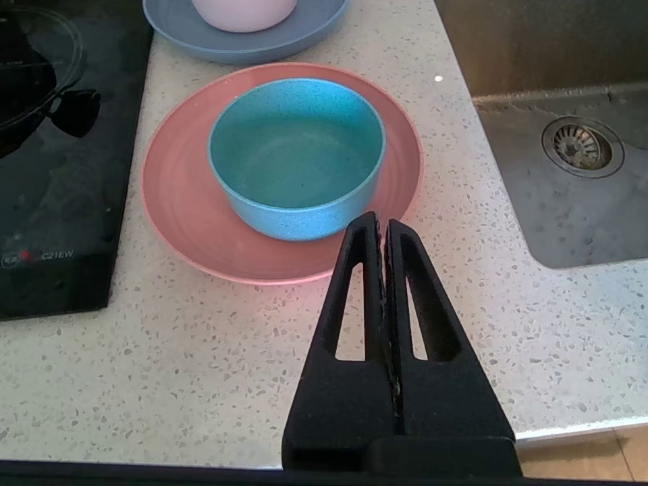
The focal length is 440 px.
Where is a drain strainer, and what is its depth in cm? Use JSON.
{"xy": [584, 149], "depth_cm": 61.3}
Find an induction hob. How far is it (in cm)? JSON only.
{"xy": [25, 68], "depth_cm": 40.0}
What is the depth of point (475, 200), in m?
0.32
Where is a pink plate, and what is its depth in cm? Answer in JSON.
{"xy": [202, 230], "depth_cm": 27.8}
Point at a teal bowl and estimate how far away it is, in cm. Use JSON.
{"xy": [295, 144], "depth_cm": 31.5}
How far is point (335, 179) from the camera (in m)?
0.30
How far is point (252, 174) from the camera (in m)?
0.30
